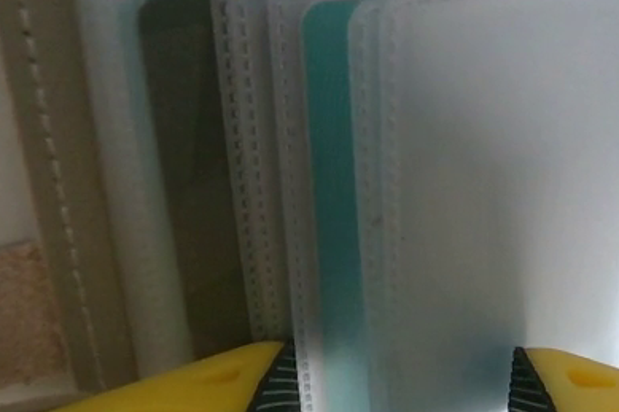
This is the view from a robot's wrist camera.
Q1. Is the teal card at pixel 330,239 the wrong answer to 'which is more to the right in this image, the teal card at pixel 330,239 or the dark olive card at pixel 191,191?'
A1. no

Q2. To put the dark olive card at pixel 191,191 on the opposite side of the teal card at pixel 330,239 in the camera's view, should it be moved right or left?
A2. right

